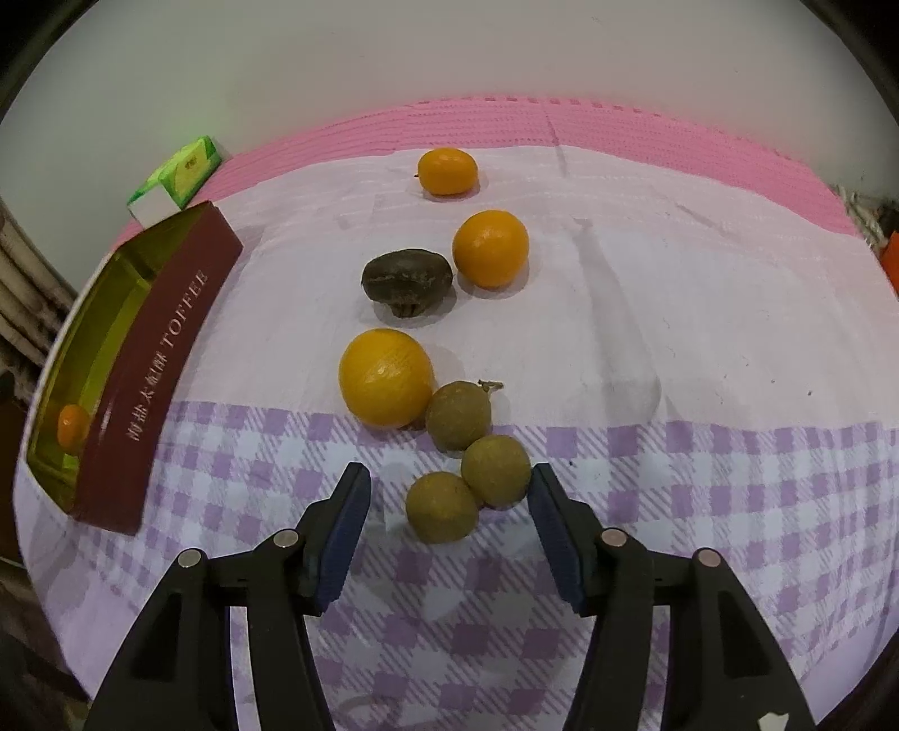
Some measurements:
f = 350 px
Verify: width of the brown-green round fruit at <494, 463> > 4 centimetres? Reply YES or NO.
NO
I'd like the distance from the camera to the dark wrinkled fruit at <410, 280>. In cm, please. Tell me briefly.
I'd estimate 14.3 centimetres.
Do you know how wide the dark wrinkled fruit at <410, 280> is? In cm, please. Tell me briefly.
That'd be about 4.0 centimetres.
